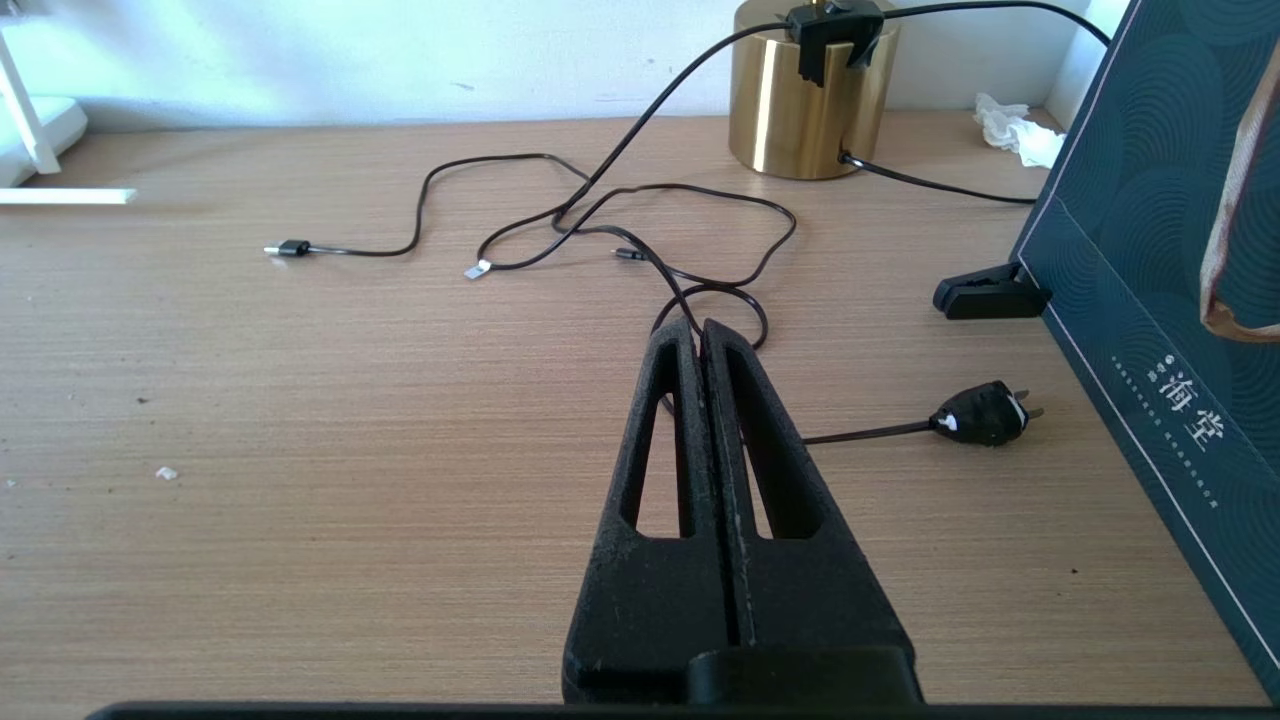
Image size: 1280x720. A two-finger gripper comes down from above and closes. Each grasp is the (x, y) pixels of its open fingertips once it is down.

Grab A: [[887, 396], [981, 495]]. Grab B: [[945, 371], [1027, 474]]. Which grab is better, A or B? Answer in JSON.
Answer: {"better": "B", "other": "slips"}

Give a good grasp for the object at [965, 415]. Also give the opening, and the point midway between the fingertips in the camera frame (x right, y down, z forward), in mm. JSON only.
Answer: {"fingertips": [[939, 389], [1018, 460]], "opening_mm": 53, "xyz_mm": [176, 32, 341]}

